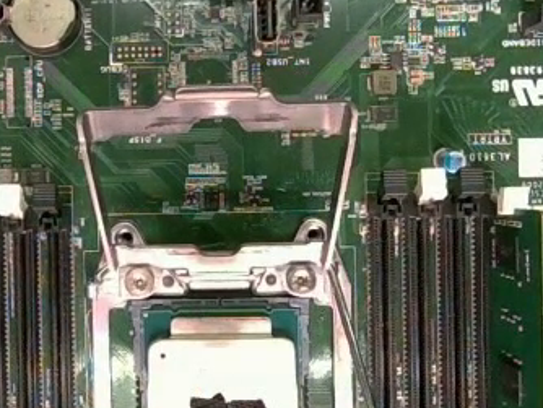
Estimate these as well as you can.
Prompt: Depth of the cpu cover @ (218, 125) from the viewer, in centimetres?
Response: 18.6cm

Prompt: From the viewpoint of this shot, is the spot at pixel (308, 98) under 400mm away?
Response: yes

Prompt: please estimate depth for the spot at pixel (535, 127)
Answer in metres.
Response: 0.197m

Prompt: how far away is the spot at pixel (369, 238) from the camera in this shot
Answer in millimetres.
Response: 193mm

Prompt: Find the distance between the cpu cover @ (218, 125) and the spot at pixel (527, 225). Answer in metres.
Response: 0.085m

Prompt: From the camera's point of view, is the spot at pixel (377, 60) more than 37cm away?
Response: no

